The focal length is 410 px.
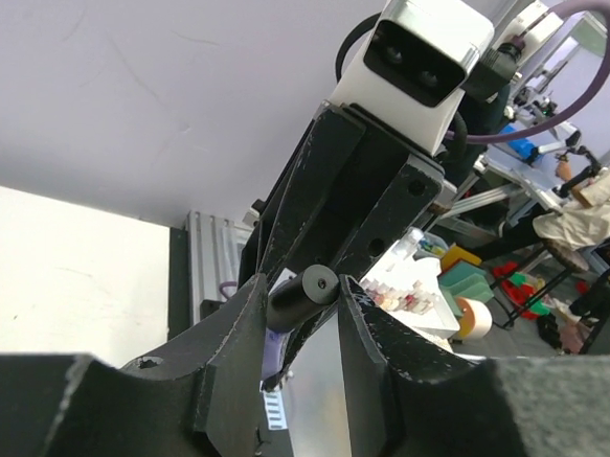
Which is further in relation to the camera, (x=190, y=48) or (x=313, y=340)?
(x=313, y=340)

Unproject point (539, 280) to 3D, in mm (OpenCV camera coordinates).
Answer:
(1940, 433, 3359)

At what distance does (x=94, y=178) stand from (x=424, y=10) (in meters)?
0.66

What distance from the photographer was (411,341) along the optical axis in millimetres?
87

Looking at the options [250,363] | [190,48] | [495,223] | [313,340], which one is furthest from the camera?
[495,223]

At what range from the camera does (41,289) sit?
52.4 cm

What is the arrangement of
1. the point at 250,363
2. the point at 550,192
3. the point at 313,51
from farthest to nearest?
the point at 550,192, the point at 313,51, the point at 250,363

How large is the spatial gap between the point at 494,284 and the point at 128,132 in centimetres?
315.2

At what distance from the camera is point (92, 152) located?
657 millimetres

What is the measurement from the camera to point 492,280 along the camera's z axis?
3356mm

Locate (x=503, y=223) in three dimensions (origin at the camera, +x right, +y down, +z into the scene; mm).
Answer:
(1607, -42, 3299)

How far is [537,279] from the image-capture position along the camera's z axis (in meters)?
3.37

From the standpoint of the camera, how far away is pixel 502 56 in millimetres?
166

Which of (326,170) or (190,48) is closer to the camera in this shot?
(326,170)

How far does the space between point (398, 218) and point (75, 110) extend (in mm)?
588

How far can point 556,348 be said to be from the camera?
3157 mm

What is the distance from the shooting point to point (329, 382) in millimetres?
668

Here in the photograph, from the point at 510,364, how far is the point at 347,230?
0.19 meters

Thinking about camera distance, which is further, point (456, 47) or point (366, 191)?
point (366, 191)

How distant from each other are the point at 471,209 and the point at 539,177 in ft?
1.86

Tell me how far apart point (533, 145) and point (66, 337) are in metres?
3.58

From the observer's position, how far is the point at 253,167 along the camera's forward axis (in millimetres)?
751

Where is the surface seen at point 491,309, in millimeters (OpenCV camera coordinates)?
(1421, 614, 3102)
